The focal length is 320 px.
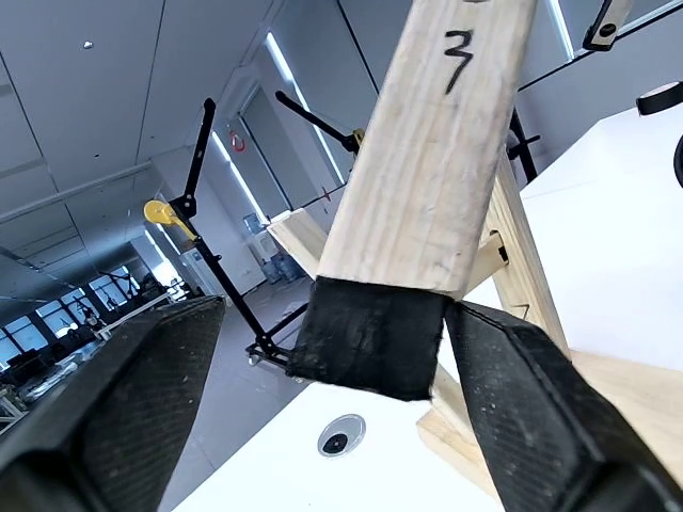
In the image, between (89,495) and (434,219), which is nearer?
(89,495)

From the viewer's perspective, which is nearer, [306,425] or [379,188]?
[379,188]

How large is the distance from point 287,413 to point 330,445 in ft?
0.36

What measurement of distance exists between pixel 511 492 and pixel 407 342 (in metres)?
0.04

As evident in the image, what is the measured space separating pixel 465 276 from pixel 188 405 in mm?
76

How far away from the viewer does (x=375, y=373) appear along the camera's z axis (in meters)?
0.08

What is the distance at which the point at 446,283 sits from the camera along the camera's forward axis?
83 mm

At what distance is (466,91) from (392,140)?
2.5 cm

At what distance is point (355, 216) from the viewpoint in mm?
91

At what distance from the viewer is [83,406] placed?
0.160 ft

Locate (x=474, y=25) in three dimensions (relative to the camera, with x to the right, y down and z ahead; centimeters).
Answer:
(4.0, -7.7, 9.8)

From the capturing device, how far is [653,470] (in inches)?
1.65

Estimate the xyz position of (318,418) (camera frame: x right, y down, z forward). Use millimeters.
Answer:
(-29, 174, 404)

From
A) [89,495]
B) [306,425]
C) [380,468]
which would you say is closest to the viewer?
[89,495]

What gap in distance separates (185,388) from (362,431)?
31.0 cm

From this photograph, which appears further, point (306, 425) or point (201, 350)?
point (306, 425)

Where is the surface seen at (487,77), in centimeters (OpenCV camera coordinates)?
(4.2, -5.8, 9.3)

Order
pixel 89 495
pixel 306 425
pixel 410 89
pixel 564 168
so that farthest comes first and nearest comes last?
1. pixel 564 168
2. pixel 306 425
3. pixel 410 89
4. pixel 89 495

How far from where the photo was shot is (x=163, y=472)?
67 millimetres

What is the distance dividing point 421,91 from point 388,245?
0.156ft

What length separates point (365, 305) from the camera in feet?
0.28

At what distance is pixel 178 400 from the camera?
7.4 centimetres

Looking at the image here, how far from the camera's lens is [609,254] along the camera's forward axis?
40.6cm
